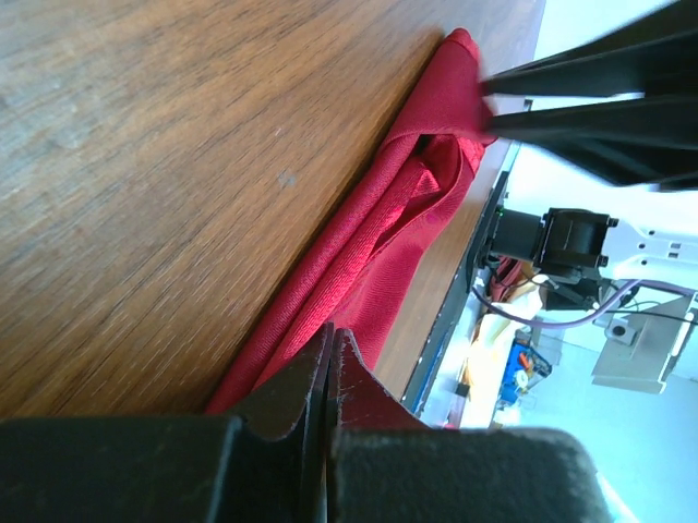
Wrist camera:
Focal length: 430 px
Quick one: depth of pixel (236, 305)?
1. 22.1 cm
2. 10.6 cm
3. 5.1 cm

2

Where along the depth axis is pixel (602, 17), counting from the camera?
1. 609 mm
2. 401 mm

1

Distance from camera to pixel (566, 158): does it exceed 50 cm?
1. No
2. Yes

1

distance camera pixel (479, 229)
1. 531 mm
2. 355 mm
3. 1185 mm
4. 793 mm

1

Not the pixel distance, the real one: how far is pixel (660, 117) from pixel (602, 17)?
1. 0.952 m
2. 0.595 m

2

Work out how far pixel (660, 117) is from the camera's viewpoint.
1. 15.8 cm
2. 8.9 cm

1

